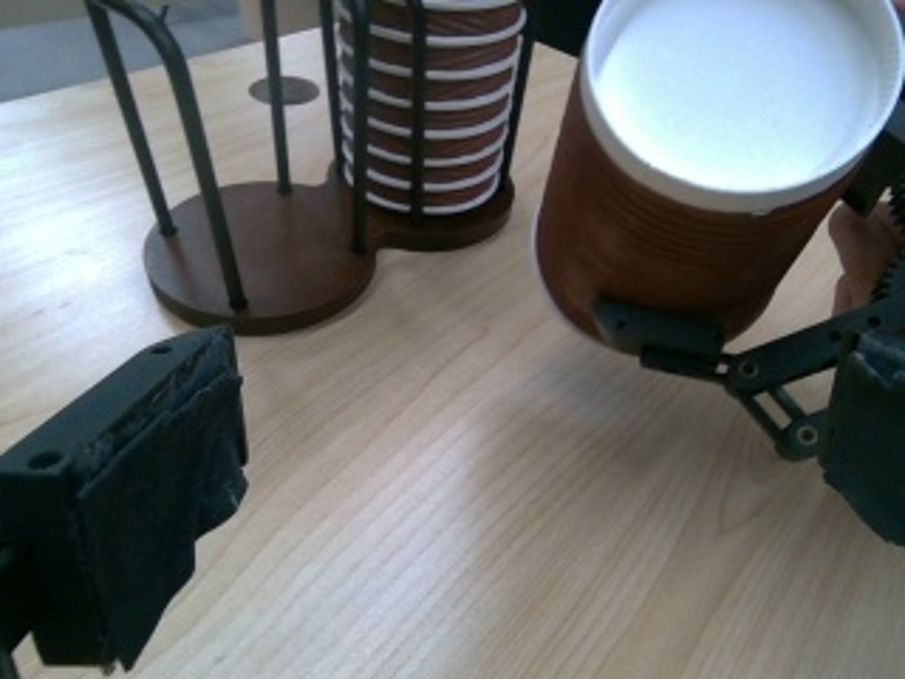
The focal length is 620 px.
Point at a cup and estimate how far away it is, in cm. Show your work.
Location: (733, 94)
Opposite edges: (552, 171), (852, 171)
Apparent size = 852 − 552 = 300 px
Real size ≈ 7.2 cm
Depth = focal length × real size / apparent size = 620 × 7.2 / 300 = 14.9 cm
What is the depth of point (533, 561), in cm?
20.9
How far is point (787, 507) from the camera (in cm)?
23.6
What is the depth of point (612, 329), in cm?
18.0
